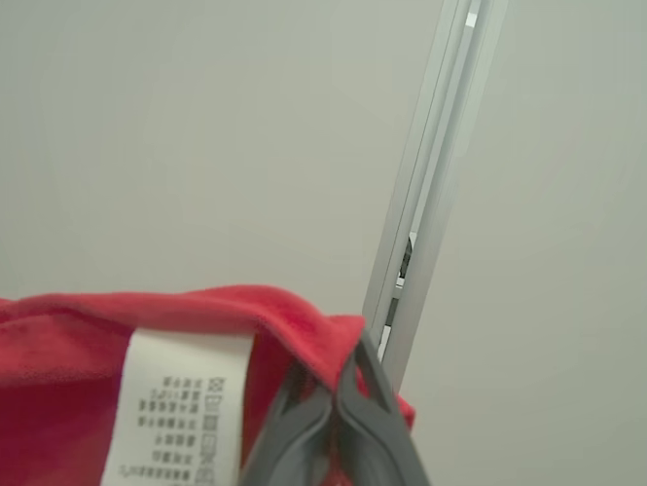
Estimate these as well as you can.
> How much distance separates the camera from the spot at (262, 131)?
68.5cm
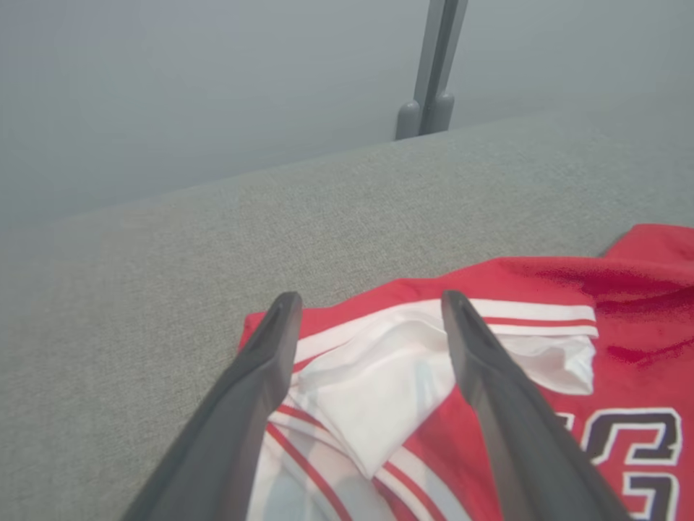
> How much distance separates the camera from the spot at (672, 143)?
33.2cm
